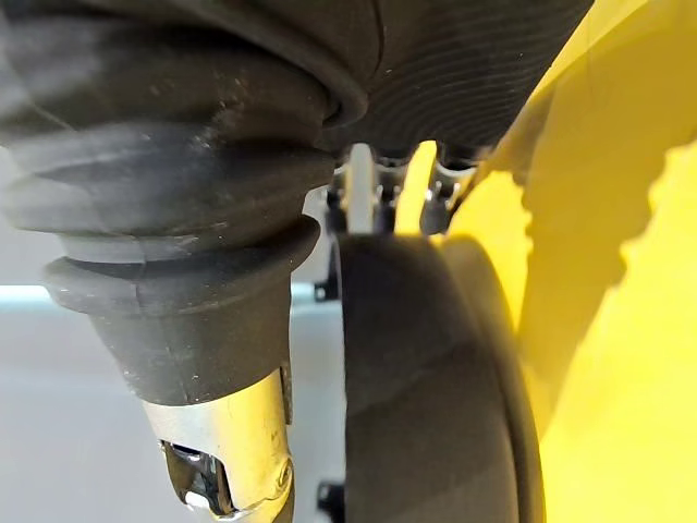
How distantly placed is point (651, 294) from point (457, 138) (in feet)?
0.203

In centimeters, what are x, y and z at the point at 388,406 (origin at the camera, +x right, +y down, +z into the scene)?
(1.3, 3.7, 9.1)

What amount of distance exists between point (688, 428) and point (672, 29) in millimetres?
95

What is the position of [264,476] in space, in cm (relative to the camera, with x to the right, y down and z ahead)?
(-1.6, 4.3, 7.0)

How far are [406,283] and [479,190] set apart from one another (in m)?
0.059

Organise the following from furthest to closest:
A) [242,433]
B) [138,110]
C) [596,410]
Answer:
1. [596,410]
2. [242,433]
3. [138,110]

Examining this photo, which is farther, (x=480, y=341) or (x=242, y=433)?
(x=480, y=341)

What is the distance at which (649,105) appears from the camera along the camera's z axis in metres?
0.082

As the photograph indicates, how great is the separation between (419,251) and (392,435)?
6.5 cm

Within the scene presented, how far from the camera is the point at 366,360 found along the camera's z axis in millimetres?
94

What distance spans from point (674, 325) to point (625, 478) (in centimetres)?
4.2

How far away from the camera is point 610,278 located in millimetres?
90

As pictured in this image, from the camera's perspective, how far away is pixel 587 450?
0.306 feet

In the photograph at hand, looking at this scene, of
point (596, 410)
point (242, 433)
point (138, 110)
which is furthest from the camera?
point (596, 410)

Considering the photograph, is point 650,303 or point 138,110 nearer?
point 138,110

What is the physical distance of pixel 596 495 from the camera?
0.294 ft

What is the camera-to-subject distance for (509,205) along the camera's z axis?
0.417 feet

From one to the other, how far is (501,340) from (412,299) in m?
0.031

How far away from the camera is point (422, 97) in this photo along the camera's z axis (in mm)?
74

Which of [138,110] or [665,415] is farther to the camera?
[665,415]

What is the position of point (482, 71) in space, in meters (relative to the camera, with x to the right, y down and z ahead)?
(0.029, -0.042, 0.067)

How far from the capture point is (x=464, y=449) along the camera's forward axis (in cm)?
9.5

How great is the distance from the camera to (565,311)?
10.4cm
